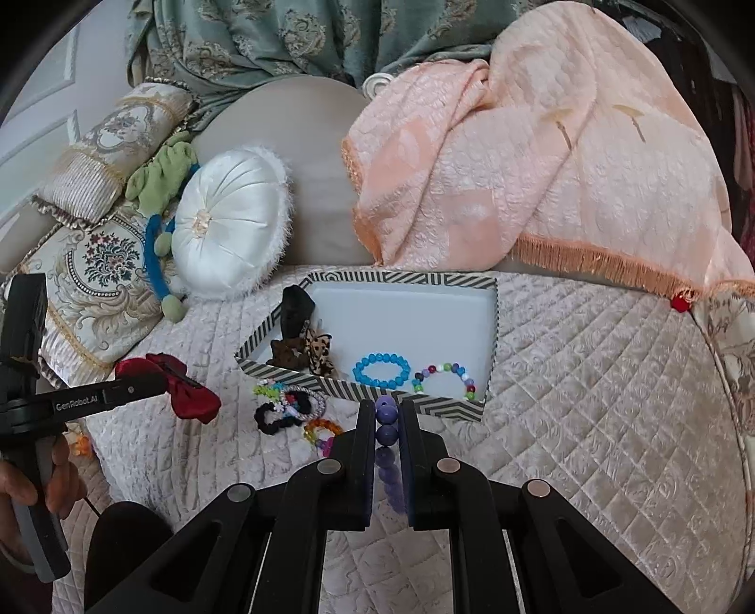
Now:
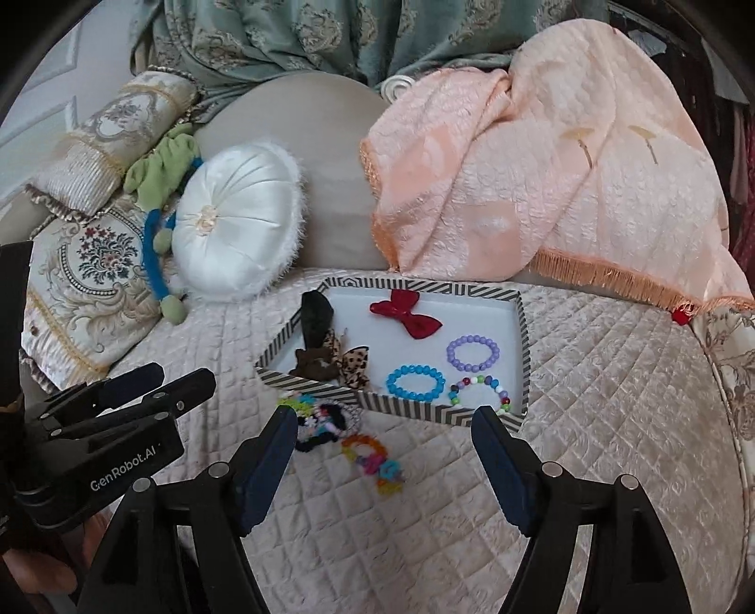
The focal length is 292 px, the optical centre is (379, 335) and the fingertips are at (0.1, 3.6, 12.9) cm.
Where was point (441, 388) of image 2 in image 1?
[406, 375]
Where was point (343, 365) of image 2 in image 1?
[311, 353]
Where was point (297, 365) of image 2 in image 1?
[273, 355]
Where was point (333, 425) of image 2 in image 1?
[294, 410]
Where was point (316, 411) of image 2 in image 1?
[282, 397]
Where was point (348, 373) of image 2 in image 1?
[316, 361]
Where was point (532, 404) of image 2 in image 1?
[501, 393]
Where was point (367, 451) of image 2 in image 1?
[327, 435]
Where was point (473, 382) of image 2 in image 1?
[438, 370]
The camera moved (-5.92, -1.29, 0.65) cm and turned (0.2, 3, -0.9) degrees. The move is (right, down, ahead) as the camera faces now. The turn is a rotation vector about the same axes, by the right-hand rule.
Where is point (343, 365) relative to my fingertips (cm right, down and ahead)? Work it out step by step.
In image 1: (311, 353)
Lens distortion: small
Corrected for the turn = (311, 353) rotated by (-0.2, -3, 0.9) degrees = (294, 353)
Parallax in x = 294 - 343 = -49 px
Pixels from centre = 294 - 379 = -85 px
Depth = (focal length * move right - pixels from centre * move ahead) / parallax = (292 * (-5.92) - (-85) * 0.65) / (-49) = (-1728.64 - (-55.25)) / (-49) = -1673.39 / (-49) = 34.2 cm
Right of the camera = (x - centre x) * depth / focal length = (343 - 379) * 34.2 / 292 = -4.2 cm
Down from the camera = (y - centre y) * depth / focal length = (365 - 335) * 34.2 / 292 = 3.5 cm
From the fingertips = (right, down, depth) - fingertips = (-4.2, 3.5, 34.2) - (0.1, 3.6, 12.9) = (-4.3, -0.1, 21.3) cm
Would the fingertips close on that exact spot? no
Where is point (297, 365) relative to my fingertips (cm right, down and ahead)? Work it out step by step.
In image 1: (273, 355)
Lens distortion: too large to triangulate
Depth ≈ 37.0 cm
Right of the camera ≈ -10.7 cm
Down from the camera ≈ 4.0 cm
From the fingertips = (right, down, depth) - fingertips = (-10.7, 4.0, 37.0) - (0.1, 3.6, 12.9) = (-10.8, 0.4, 24.1) cm
Would the fingertips close on that exact spot? no
